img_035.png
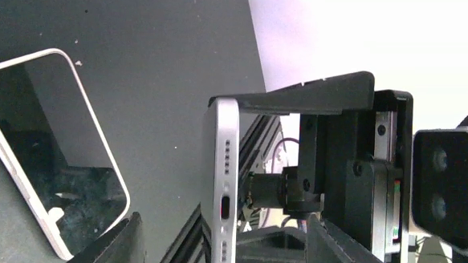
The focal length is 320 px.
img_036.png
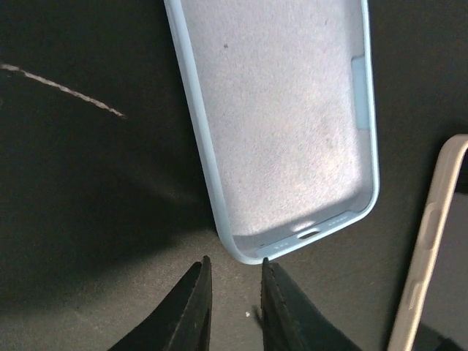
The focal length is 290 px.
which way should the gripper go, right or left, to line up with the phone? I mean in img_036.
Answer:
right
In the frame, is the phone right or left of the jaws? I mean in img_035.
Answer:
left
